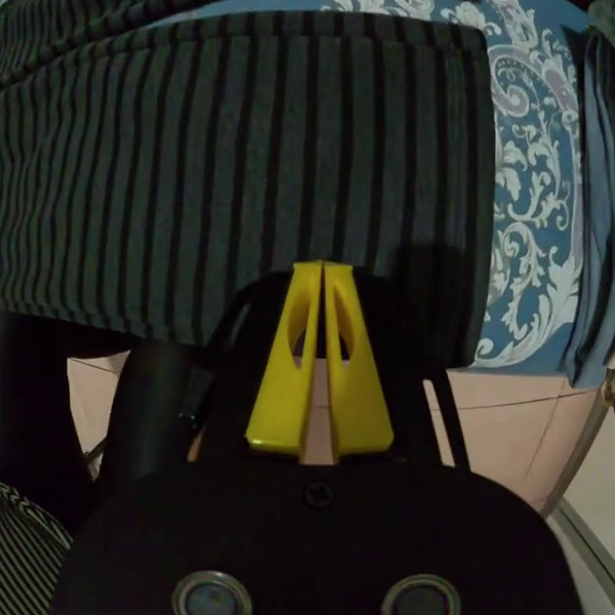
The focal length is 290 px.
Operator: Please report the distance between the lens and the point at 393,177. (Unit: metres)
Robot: 0.197 metres.
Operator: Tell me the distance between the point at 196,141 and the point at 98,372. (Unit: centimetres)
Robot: 112.8 centimetres.
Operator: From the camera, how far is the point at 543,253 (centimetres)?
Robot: 20.9 centimetres.
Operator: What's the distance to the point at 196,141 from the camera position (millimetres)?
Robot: 200 millimetres.
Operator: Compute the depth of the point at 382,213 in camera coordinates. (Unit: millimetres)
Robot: 204 millimetres.
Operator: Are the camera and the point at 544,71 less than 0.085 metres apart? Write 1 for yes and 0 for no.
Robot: 0
